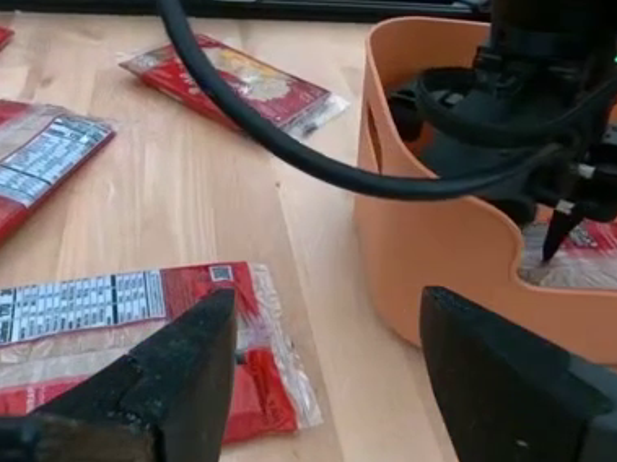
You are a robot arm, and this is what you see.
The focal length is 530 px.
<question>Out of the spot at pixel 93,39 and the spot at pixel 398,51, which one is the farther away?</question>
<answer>spot at pixel 93,39</answer>
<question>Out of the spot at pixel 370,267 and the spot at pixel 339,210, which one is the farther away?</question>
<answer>spot at pixel 339,210</answer>
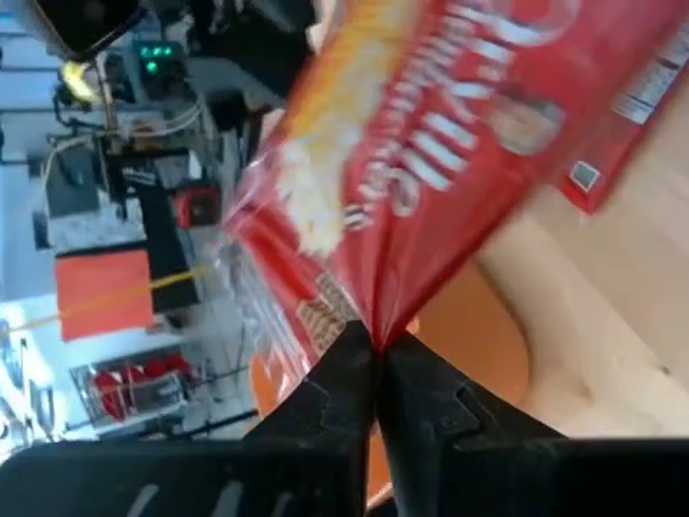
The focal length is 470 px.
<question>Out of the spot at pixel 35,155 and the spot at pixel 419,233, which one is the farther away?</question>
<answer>spot at pixel 35,155</answer>
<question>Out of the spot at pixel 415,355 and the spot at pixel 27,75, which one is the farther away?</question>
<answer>spot at pixel 27,75</answer>
